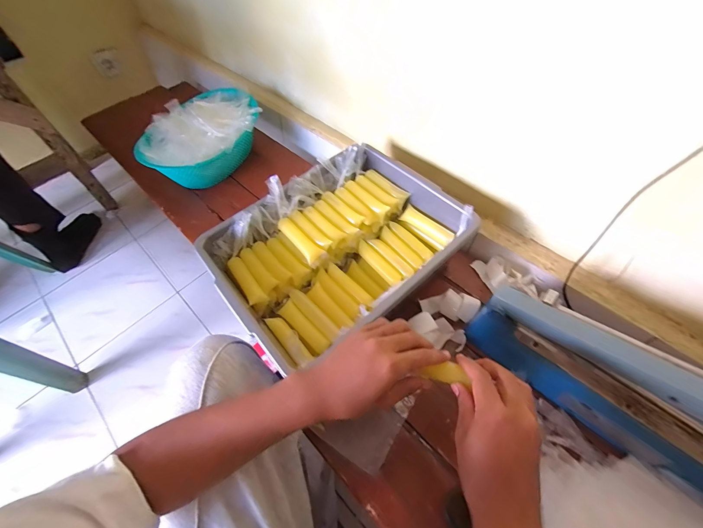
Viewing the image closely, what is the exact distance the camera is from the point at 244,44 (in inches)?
35.23

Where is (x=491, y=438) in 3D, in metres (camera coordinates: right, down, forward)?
(0.124, 0.155, 0.283)

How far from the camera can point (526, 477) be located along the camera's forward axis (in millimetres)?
271

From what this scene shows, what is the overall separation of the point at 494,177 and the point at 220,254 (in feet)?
2.02

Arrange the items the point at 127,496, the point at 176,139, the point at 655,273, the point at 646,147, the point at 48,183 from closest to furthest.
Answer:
the point at 127,496 < the point at 655,273 < the point at 646,147 < the point at 176,139 < the point at 48,183

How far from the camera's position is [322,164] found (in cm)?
60.4

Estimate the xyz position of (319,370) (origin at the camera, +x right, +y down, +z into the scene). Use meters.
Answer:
(-0.035, 0.116, 0.349)

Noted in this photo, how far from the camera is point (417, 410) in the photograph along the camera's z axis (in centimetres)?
57.2

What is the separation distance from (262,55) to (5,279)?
1070 millimetres

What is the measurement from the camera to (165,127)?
2.373 ft

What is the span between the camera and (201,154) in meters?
0.69

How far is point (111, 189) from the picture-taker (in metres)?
1.22

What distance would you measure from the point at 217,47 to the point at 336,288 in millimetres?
862

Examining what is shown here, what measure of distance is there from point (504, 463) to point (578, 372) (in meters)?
0.23

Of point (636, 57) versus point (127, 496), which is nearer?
point (127, 496)

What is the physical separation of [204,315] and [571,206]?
0.96 m

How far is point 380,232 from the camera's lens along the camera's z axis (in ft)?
2.01

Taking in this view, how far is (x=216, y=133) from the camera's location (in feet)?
2.42

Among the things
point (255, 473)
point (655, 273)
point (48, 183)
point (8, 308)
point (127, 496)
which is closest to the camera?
point (127, 496)

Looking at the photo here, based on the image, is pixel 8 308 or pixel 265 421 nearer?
pixel 265 421

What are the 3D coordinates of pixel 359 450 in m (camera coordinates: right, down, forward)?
(0.012, 0.276, 0.472)

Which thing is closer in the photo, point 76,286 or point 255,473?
point 255,473

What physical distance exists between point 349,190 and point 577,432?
0.54 meters
